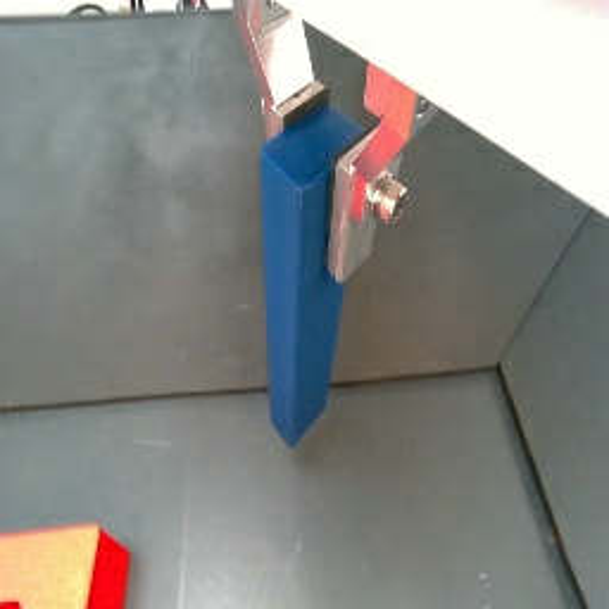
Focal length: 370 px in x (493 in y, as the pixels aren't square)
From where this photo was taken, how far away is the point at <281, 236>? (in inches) Estimated at 5.5 inches.
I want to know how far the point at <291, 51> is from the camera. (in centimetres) The point at <291, 51> sits about 13.0 centimetres away.
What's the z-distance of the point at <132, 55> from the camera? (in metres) Approximately 0.256 metres.
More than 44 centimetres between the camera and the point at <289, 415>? no
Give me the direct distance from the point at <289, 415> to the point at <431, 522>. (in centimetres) 12.5 centimetres or so.
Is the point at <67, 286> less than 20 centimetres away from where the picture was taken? no
